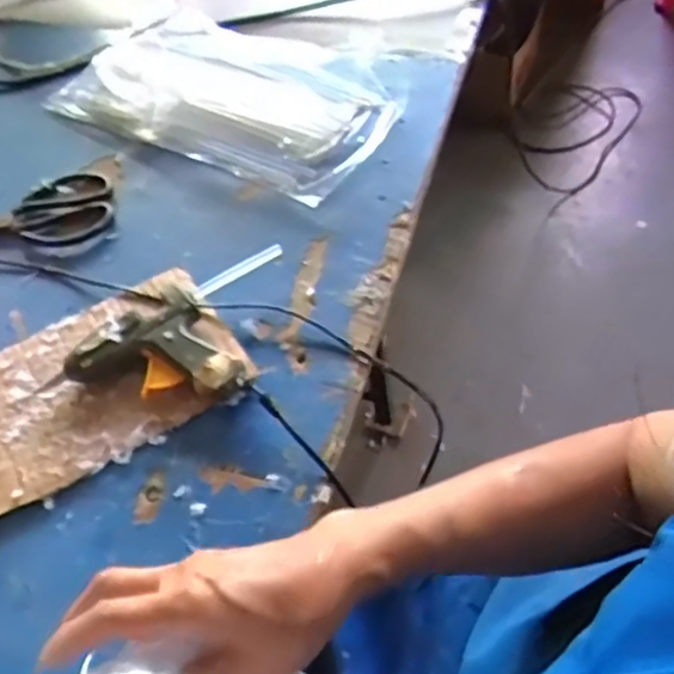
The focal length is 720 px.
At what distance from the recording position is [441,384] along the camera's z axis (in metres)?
1.259

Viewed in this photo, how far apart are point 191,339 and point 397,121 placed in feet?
1.067

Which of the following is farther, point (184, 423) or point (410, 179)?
point (410, 179)

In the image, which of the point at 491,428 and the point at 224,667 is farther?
the point at 491,428

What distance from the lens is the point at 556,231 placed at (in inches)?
56.32

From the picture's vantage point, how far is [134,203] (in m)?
0.690

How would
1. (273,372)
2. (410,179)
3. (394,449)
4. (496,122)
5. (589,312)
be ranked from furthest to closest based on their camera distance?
1. (496,122)
2. (589,312)
3. (394,449)
4. (410,179)
5. (273,372)

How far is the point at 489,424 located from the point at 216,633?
993mm

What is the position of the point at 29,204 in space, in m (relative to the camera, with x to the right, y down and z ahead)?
(-0.297, -0.127, 0.699)

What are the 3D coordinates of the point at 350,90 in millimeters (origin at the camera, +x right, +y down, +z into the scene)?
(14, -257, 754)

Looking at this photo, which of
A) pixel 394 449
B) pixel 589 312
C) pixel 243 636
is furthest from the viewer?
pixel 589 312

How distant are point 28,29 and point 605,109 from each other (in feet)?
3.787

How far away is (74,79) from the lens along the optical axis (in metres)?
0.808

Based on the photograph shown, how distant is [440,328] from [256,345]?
28.89 inches

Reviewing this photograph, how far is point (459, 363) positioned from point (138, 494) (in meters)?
0.840

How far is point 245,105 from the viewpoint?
733 mm

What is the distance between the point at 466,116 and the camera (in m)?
1.541

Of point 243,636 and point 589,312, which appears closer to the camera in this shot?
point 243,636

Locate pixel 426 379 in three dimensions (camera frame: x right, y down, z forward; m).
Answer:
(0.155, 0.074, 1.252)

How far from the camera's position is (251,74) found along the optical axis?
0.760m

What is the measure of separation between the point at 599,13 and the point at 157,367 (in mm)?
1539

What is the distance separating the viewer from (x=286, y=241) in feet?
2.109

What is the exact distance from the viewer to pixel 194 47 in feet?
2.580
